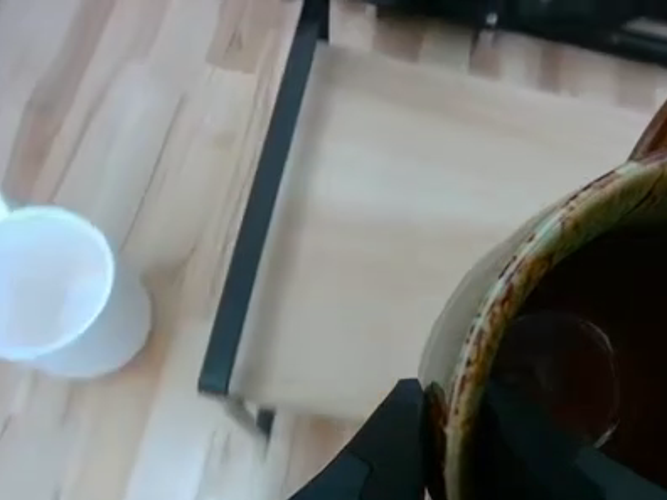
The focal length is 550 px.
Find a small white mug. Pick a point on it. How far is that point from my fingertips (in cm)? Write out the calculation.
Where the fingertips would meet: pixel (447, 403), depth ~ 11.0 cm
Small white mug: pixel (44, 302), depth ~ 35.3 cm
Ahead = object depth - fingertip depth = 35.3 - 11.0 = 24.3 cm
Right of the fingertips ~ -24.0 cm
Down from the fingertips ~ -2.3 cm
Total distance = sqrt(ahead**2 + right**2 + down**2) = sqrt(24.3**2 + (-24.0)**2 + (-2.3)**2) = 34.2 cm
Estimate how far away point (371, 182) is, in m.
0.274
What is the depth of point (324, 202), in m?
0.266
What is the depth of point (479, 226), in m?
0.275
